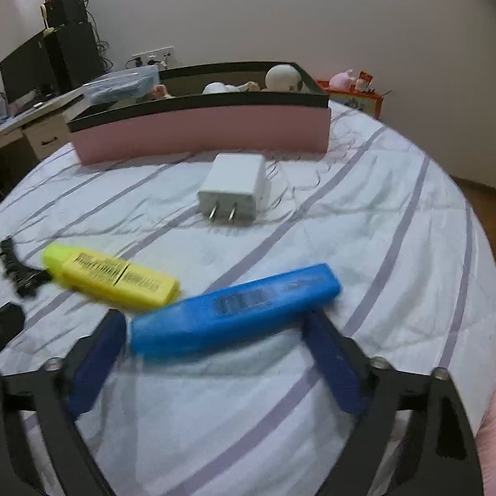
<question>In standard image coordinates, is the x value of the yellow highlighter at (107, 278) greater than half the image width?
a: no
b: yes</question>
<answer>a</answer>
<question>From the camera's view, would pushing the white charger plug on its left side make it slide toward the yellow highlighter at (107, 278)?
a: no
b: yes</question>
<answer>a</answer>
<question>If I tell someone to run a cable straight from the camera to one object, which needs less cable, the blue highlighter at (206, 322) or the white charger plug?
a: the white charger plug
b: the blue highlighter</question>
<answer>b</answer>
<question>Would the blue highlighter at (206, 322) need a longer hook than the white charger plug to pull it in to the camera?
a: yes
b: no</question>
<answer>b</answer>
